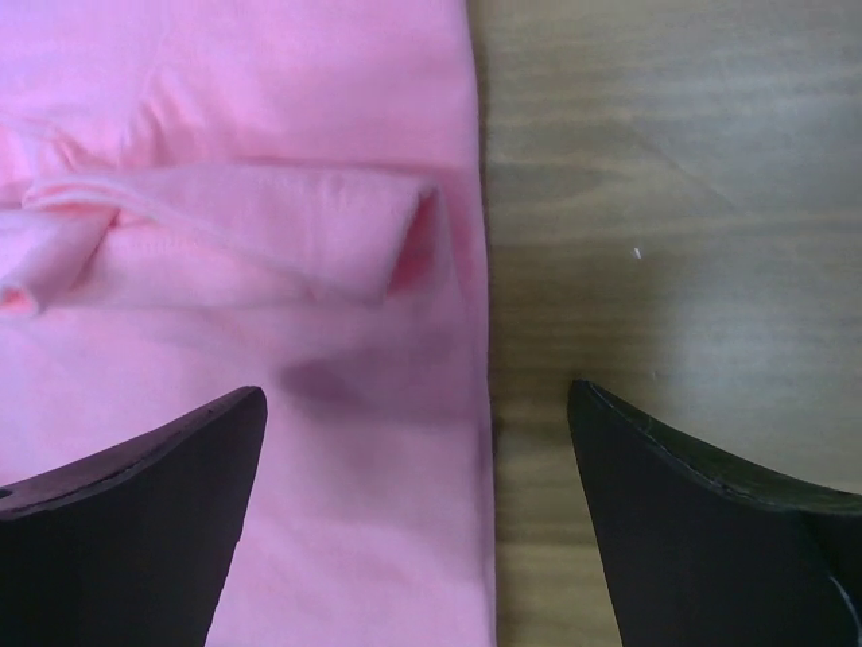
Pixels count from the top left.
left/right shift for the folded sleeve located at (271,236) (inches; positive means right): -1.4
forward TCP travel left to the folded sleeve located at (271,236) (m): 0.022
